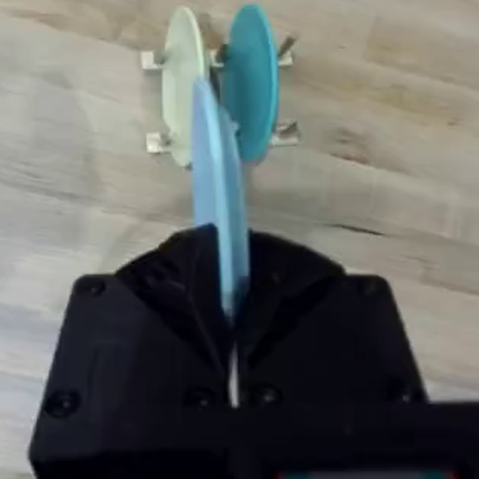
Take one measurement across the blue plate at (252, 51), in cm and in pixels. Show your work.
True size ≈ 11.0 cm
Edge pixels: (250, 5), (250, 160)
Apparent size = 160 - 5 = 155 px
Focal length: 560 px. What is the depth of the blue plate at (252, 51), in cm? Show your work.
Depth = focal length · true size / apparent size = 560 · 11.0 / 155 = 39.7 cm
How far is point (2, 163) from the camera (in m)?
0.452
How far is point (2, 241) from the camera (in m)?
0.450
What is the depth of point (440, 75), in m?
0.507
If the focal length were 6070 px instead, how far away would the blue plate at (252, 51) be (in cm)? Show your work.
Depth = focal length · true size / apparent size = 6070 · 11.0 / 155 = 430.8 cm
